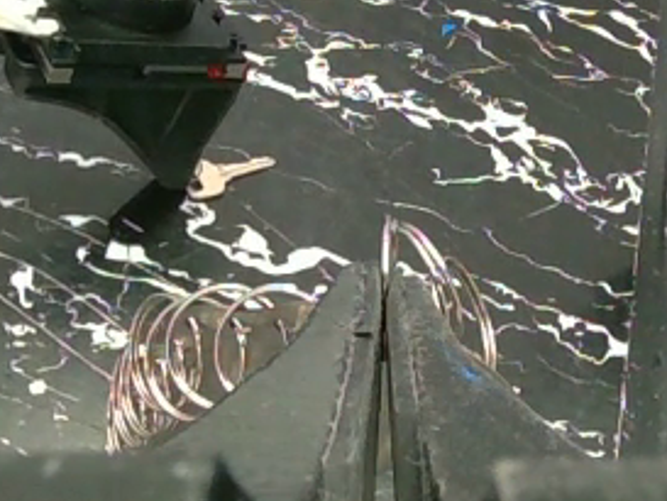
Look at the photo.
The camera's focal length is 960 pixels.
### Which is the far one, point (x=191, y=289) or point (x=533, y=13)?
point (x=533, y=13)

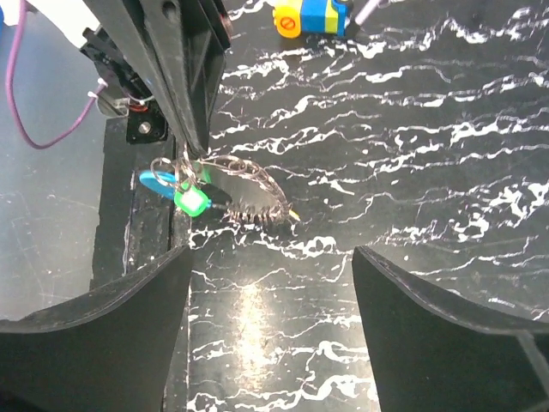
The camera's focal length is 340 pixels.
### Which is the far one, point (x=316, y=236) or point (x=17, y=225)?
point (x=17, y=225)

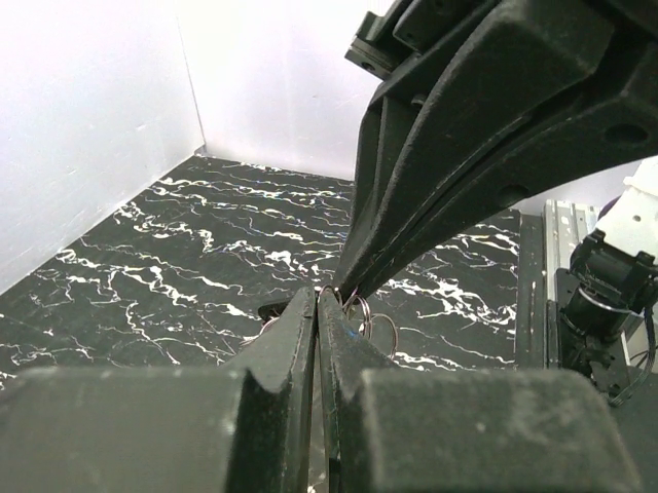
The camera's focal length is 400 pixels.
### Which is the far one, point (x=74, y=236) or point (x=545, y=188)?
point (x=74, y=236)

